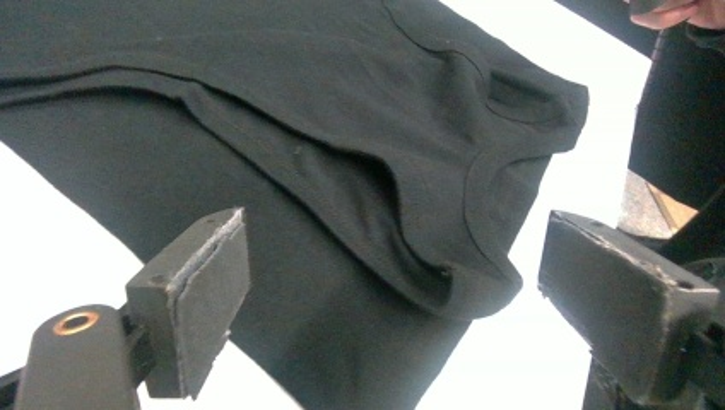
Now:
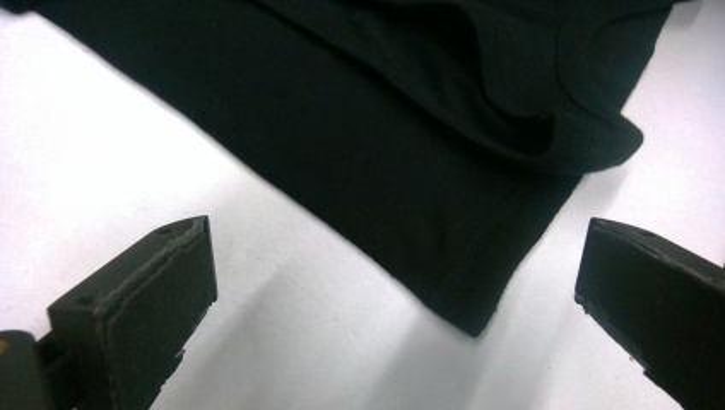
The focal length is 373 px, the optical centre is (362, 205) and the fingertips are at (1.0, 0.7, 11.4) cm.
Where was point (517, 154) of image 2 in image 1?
[423, 300]
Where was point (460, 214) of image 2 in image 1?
[374, 352]
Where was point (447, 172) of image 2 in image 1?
[365, 309]
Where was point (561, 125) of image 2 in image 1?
[458, 285]
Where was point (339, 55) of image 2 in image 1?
[278, 187]
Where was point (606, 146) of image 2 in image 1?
[492, 298]
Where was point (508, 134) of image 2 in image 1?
[419, 276]
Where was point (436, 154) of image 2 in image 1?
[357, 291]
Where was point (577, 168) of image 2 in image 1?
[469, 316]
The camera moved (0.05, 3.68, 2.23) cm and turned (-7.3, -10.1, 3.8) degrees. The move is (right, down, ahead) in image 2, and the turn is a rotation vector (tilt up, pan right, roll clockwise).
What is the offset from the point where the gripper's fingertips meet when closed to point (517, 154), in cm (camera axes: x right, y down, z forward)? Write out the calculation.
Same point in image 1: (423, 300)
Lens distortion: small
Corrected for the turn = (423, 300) rotated by (7.3, 10.1, -3.8) degrees = (496, 247)
Shift in y = 247 - 154 = 93 px
Pixels from centre = 247 - 205 = 42 px
Depth = (focal length * move down - pixels from centre * move ahead) / shift = (373 * 3.68 - 42 * 2.23) / 93 = (1372.64 - 93.66) / 93 = 1278.98 / 93 = 13.8 cm
Right of the camera = (x - centre x) * depth / focal length = (517 - 362) * 13.8 / 373 = 5.7 cm
Down from the camera = (y - centre y) * depth / focal length = (154 - 205) * 13.8 / 373 = -1.9 cm
Offset = (right, down, depth) - fingertips = (5.7, -1.9, 13.8) - (1.0, 0.7, 11.4) = (4.7, -2.6, 2.4) cm
Would closing now pinch that exact spot? no
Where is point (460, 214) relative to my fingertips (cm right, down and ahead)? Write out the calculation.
Same point in image 1: (374, 352)
Lens distortion: small
Corrected for the turn = (374, 352) rotated by (7.3, 10.1, -3.8) degrees = (447, 299)
Shift in y = 299 - 214 = 85 px
Pixels from centre = 299 - 205 = 94 px
Depth = (focal length * move down - pixels from centre * move ahead) / shift = (373 * 3.68 - 94 * 2.23) / 85 = (1372.64 - 209.62) / 85 = 1163.02 / 85 = 13.7 cm
Right of the camera = (x - centre x) * depth / focal length = (460 - 362) * 13.7 / 373 = 3.6 cm
Down from the camera = (y - centre y) * depth / focal length = (214 - 205) * 13.7 / 373 = 0.3 cm
Offset = (right, down, depth) - fingertips = (3.6, 0.3, 13.7) - (1.0, 0.7, 11.4) = (2.6, -0.4, 2.3) cm
Would closing now pinch that exact spot? no
